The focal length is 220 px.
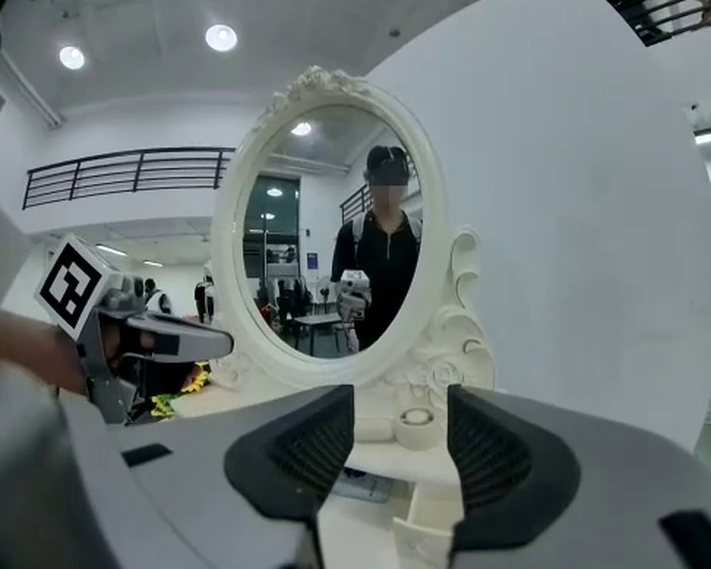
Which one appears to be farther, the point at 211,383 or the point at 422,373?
the point at 211,383

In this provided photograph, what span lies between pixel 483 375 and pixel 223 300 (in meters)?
0.553

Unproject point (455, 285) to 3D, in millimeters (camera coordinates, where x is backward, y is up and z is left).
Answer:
(-317, -3, -153)

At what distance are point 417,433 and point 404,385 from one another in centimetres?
9.4

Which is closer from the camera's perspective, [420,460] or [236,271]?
[420,460]

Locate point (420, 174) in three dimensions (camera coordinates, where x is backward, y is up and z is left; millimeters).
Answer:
(-327, 180, -102)

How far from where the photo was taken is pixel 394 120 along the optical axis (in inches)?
13.54

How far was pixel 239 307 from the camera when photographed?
48.8 cm

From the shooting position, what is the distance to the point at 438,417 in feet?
0.929

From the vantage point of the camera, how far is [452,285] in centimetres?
31.8

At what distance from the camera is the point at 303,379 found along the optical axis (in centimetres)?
41.7

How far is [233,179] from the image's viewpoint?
0.491 meters

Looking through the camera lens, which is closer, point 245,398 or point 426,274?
point 426,274

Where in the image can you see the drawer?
(423,536)

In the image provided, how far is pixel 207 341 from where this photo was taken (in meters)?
0.199

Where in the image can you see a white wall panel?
[581,231]

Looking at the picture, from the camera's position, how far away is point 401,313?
35.2 cm

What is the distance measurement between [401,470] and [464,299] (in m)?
0.263

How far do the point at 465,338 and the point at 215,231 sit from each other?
58.5 cm
